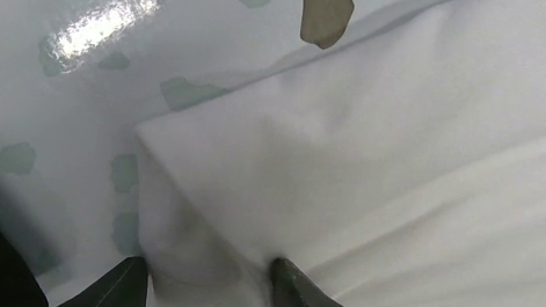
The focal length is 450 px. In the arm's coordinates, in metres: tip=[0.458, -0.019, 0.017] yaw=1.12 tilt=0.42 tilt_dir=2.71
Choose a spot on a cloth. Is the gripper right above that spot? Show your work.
Cloth: at (417, 165)
Going straight down, the gripper lands at: (208, 263)
Offset right in the image ≈ 0.063 m
Offset up in the image ≈ 0.037 m
Image right, in the arm's axes = (cos(yaw), sin(yaw)) = (cos(1.12), sin(1.12)) = (0.436, 0.900)
Image up, in the arm's axes = (-sin(yaw), cos(yaw)) = (-0.900, 0.436)
Move = offset right × image right + offset up × image up = 0.063 × (0.436, 0.900) + 0.037 × (-0.900, 0.436) = (-0.006, 0.073) m
New position = tip + move = (0.458, -0.019) + (-0.006, 0.073) = (0.452, 0.054) m
Length of the move = √((-0.006)² + 0.073²) = 0.073 m
Lined up (within 0.02 m)? 0.073 ≥ 0.02, so no
